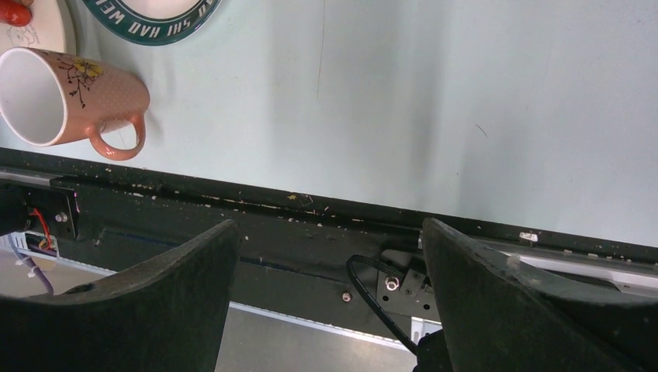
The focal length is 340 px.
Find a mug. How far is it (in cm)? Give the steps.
Position in the image: (71, 98)
Opposite edges: (64, 143), (80, 57)
Apparent span = √((80 − 64)² + (143 − 57)²) = 87 px
Actual span ≈ 7.7 cm
Depth = focal length × actual span / apparent span = 340 × 7.7 / 87 = 30.1 cm
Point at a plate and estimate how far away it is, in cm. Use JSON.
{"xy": [151, 22], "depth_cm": 33.0}
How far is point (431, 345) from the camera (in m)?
0.216
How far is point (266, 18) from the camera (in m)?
0.308
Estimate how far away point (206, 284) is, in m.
0.110
